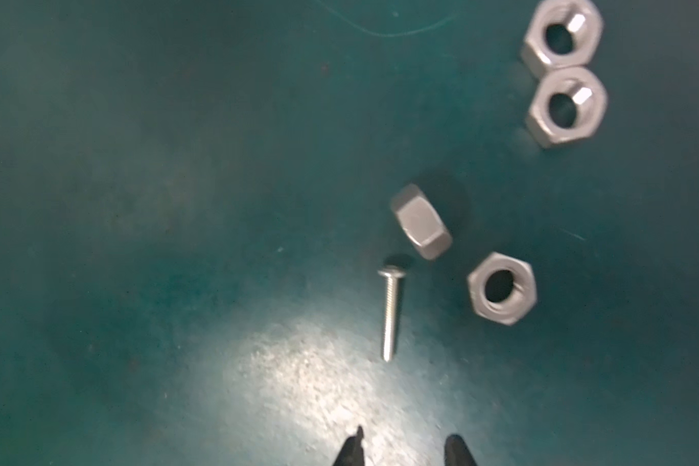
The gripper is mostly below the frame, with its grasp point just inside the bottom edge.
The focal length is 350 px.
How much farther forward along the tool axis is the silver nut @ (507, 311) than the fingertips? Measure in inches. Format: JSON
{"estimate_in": 2}
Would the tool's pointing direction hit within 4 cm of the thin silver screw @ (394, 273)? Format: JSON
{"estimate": true}
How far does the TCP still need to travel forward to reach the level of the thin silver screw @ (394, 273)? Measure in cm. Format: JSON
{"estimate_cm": 6}
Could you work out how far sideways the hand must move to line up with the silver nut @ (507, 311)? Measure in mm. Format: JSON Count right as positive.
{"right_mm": 43}
